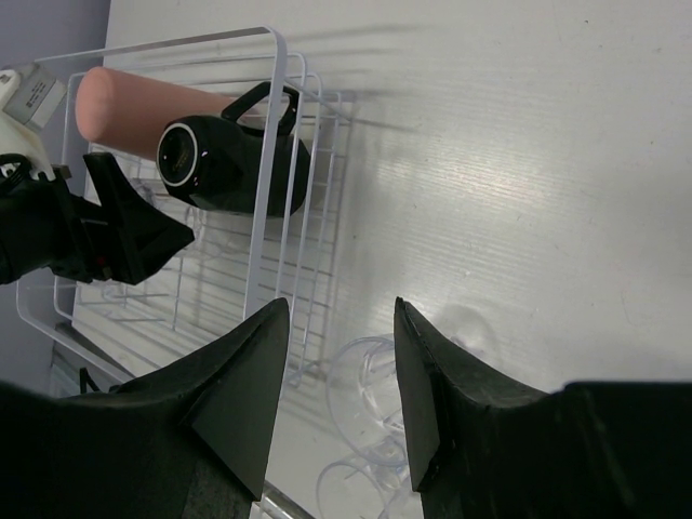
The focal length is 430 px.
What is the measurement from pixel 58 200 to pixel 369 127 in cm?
24.6

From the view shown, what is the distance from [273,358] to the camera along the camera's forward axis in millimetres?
125

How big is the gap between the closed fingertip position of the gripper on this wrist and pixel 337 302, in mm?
252

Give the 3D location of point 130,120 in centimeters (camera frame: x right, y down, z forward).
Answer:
(-18.1, -11.1, 34.0)

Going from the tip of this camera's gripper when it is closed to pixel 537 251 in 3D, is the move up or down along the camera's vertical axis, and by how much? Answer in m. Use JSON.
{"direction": "up", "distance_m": 0.023}

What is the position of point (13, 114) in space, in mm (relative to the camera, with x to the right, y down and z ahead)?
(-219, -92, 270)

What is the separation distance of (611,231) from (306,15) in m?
0.337

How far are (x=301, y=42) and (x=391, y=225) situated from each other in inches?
8.27

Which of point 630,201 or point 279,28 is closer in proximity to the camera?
point 630,201

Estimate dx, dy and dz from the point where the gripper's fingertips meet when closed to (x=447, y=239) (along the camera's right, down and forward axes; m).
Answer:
(0.079, -0.033, 0.190)

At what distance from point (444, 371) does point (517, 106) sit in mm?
280

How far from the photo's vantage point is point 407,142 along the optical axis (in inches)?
14.04

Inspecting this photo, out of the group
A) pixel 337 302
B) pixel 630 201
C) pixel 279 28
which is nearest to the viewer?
pixel 630 201

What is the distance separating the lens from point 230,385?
8.4cm

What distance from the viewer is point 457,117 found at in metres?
0.333

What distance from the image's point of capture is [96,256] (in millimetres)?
322

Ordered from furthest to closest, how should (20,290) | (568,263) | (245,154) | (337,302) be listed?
(20,290) → (337,302) → (245,154) → (568,263)

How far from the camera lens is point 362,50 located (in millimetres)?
379

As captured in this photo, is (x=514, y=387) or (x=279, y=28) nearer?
(x=514, y=387)

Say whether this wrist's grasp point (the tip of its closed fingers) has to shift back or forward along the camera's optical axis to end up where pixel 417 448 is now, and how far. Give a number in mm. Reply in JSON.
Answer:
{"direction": "back", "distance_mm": 58}

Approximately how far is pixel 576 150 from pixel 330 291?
234 millimetres

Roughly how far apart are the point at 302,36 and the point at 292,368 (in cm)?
33.2

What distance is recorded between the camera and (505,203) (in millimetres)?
314

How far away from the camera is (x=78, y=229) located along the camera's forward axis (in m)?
0.304

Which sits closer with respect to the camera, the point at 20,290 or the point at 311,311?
the point at 311,311

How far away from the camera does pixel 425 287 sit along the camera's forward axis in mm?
351

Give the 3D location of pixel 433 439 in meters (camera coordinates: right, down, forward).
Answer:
(0.013, 0.031, 0.072)
